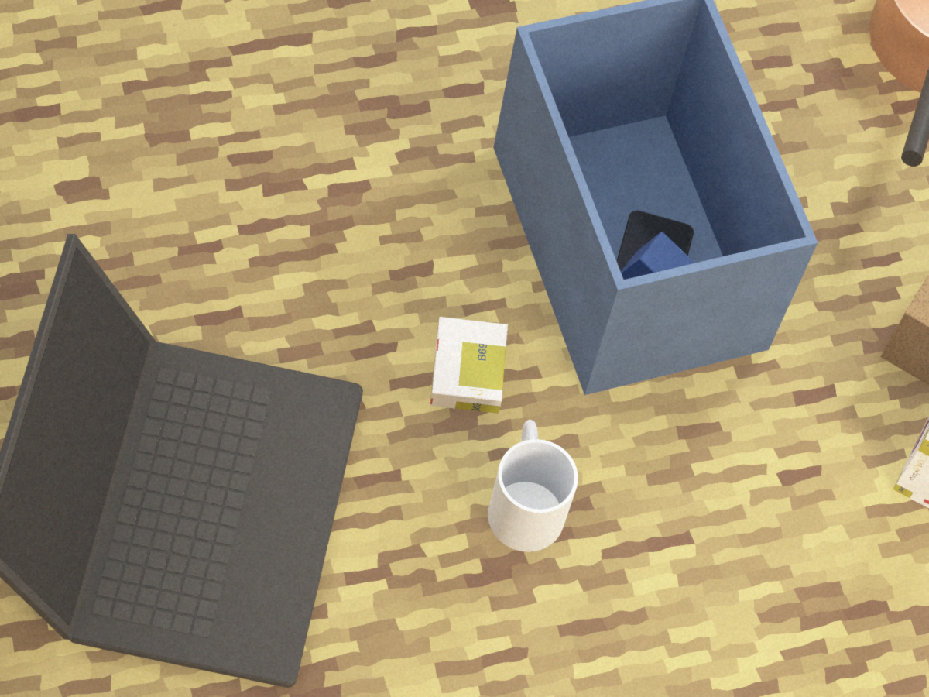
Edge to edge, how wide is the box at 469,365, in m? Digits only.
0.07
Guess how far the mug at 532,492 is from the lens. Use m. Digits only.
2.27
